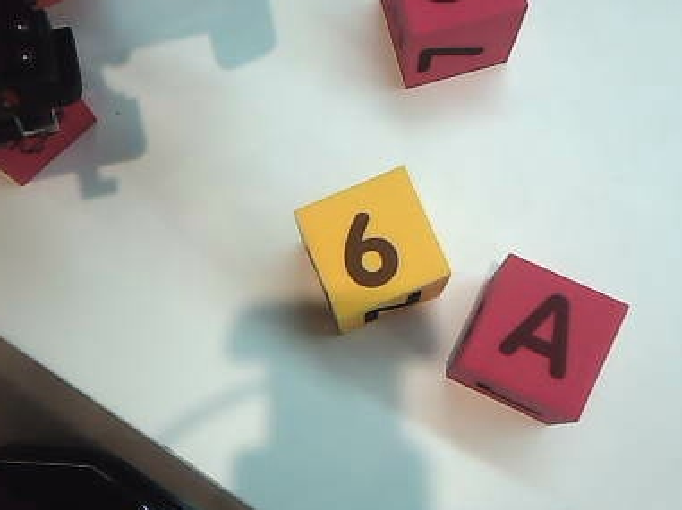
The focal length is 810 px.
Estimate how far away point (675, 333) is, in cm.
36.7
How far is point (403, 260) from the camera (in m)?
0.329
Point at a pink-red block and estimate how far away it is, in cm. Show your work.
Location: (541, 331)
Opposite edges: (475, 313), (601, 370)
Span in the image = √((601 − 475)² + (370 − 313)²) = 138 px
True span ≈ 5.3 cm
Distance from the camera = focal length × true span ÷ span in the image = 810 × 5.3 ÷ 138 = 31.1 cm
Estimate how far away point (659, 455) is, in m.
0.360
